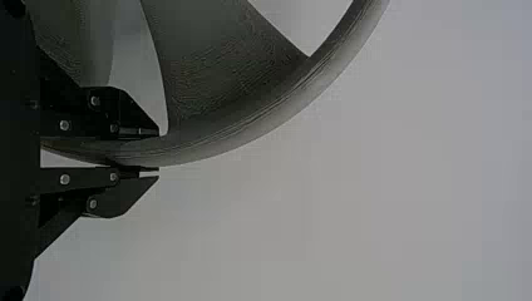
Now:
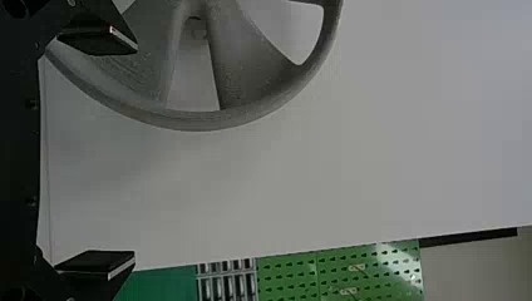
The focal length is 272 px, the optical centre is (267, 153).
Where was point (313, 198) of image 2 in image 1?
[312, 246]
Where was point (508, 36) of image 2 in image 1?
out of view
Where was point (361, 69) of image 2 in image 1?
[410, 59]
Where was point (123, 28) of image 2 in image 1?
moved
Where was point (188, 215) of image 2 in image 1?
[133, 249]
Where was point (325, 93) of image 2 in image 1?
[348, 91]
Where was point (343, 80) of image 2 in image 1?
[378, 74]
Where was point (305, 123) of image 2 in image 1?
[313, 134]
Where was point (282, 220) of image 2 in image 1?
[264, 272]
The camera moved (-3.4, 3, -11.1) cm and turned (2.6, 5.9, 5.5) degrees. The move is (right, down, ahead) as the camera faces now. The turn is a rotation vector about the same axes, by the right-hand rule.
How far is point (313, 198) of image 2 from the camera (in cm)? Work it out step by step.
Match in image 1: (312, 246)
Lens distortion: small
With the camera's turn undone = (312, 246) rotated by (-2.6, -5.9, -5.5) degrees = (293, 255)
Parallax in y = 255 - 198 = 57 px
Pixels from centre = 255 - 153 = 102 px
Depth = (focal length * move down - pixels from centre * move ahead) / parallax = (272 * 3 - 102 * (-11.1)) / 57 = (816 - (-1132.2)) / 57 = 1948.2 / 57 = 34.2 cm
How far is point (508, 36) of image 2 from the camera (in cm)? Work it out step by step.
Match in image 1: out of view, so can't triangulate
Estimated depth ≈ 38.0 cm
